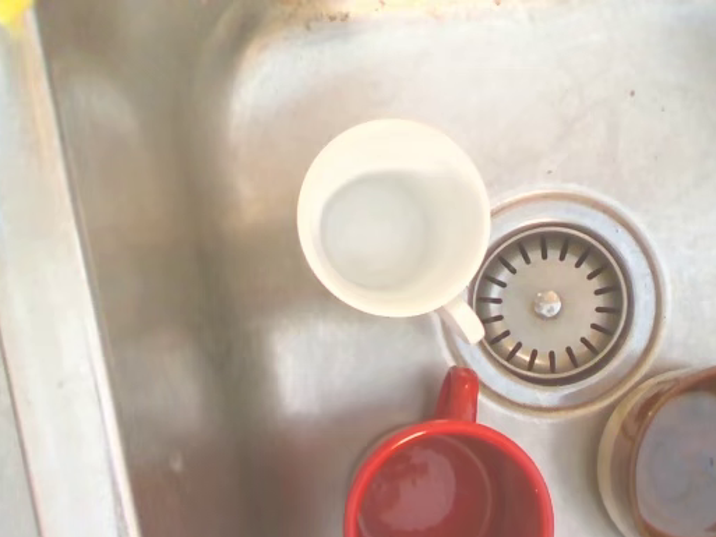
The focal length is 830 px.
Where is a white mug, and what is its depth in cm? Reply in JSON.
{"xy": [392, 195], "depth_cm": 43.0}
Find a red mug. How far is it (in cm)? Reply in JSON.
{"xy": [448, 509], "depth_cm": 45.3}
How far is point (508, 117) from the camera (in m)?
0.45
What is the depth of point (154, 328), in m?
0.31
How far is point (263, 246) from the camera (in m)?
0.44
